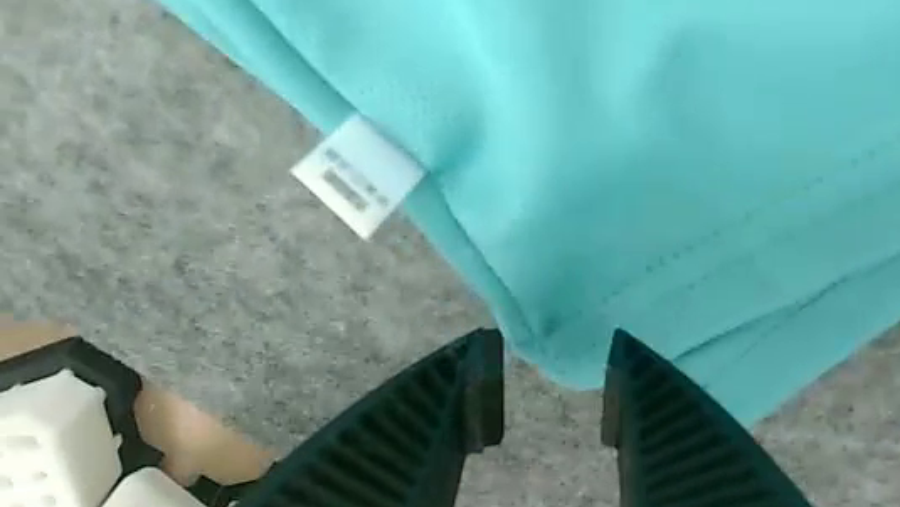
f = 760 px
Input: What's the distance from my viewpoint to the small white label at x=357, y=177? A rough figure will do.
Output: 0.13 meters.
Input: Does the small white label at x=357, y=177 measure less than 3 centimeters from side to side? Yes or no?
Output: Yes.
